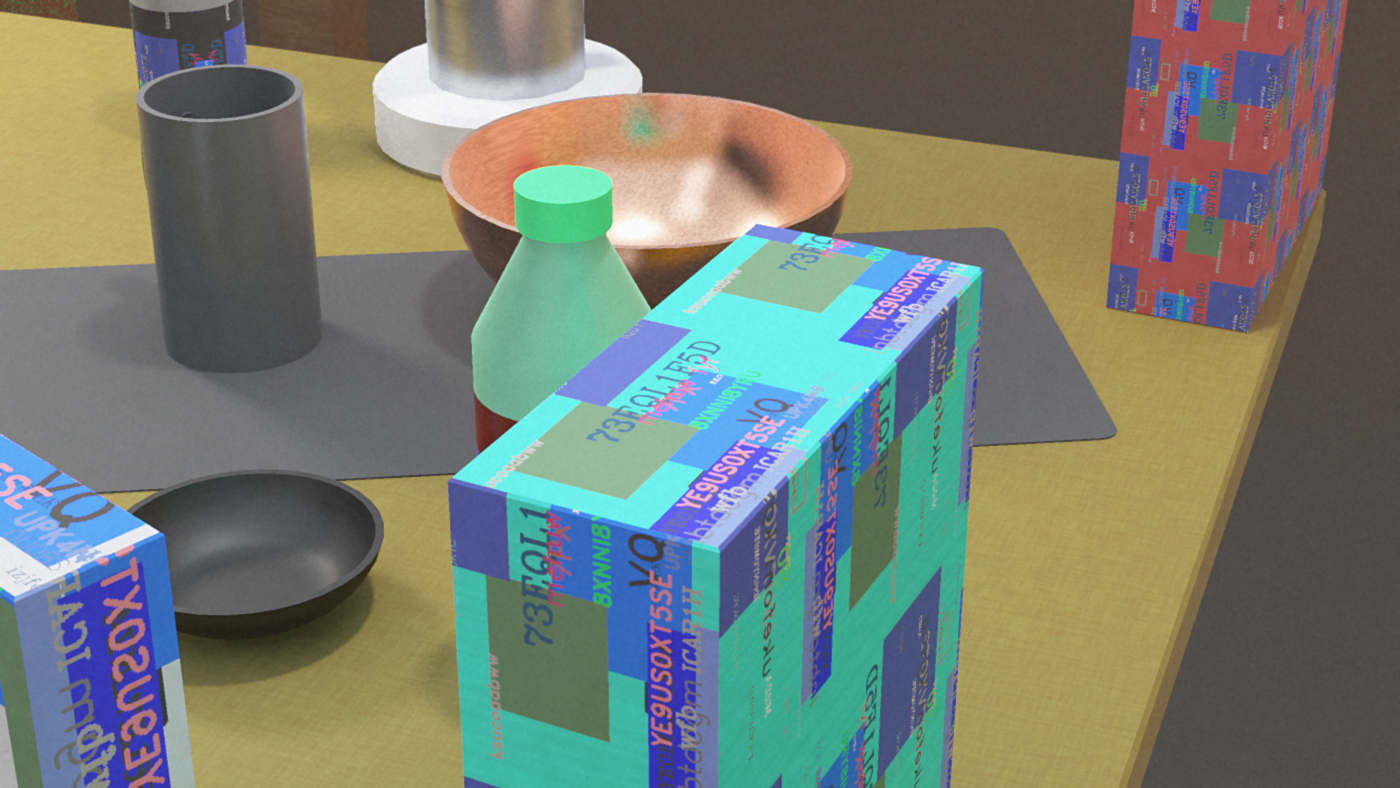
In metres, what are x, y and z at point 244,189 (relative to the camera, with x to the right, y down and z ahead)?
(-0.182, -0.082, 0.928)

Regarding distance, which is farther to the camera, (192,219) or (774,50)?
(774,50)

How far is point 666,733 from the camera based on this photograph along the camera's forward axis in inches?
19.83

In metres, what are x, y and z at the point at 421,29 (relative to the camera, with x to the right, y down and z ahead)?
(-0.433, -0.566, 3.616)

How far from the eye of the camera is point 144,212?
1114 millimetres

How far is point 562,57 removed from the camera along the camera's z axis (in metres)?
1.15

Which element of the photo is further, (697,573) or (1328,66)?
(1328,66)

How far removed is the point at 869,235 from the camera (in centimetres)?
109.0

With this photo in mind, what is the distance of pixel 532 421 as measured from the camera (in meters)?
0.52

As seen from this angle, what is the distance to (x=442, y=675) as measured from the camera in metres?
0.77

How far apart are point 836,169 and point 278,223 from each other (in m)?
0.24

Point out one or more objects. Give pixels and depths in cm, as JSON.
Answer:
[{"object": "mug", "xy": [231, 216], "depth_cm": 93.1}]

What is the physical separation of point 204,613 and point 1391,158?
266.4 centimetres

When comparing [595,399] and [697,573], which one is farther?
[595,399]

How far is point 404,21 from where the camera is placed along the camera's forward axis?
365.0cm

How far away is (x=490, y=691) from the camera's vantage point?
1.715 ft

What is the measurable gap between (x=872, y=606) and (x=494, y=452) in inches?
4.53

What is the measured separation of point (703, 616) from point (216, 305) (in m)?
0.51
